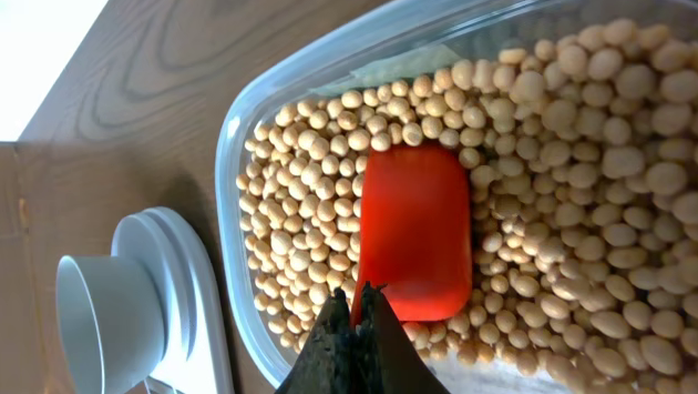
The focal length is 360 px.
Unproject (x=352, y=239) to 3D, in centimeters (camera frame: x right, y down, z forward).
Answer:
(0.1, 1.5, 12.9)

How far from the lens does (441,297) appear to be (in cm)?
10.4

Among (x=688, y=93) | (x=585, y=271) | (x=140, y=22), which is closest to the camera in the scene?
(x=688, y=93)

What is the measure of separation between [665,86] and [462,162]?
1.93 inches

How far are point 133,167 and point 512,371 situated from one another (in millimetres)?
405

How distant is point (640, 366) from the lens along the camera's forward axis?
8.6cm

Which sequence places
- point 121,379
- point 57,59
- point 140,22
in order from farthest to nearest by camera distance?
point 57,59 → point 140,22 → point 121,379

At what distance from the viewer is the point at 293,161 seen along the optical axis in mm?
136

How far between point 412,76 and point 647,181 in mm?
64

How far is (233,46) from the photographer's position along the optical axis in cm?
25.0

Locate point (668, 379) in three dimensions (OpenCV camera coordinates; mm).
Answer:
(72, 41, 81)

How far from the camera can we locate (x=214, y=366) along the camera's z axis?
0.271 metres

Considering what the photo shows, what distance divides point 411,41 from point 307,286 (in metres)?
0.093

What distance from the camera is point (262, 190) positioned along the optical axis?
14.3 cm

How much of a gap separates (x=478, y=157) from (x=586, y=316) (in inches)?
2.06

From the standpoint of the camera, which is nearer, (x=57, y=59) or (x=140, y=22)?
(x=140, y=22)

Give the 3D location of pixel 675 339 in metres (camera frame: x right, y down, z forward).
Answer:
(0.073, 0.032, 0.081)

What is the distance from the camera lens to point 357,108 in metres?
0.122

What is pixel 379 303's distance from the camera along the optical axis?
8.5cm

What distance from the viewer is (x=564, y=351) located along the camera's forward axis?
100 millimetres

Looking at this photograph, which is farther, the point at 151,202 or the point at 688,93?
the point at 151,202

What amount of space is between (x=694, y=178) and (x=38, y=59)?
27.31 inches
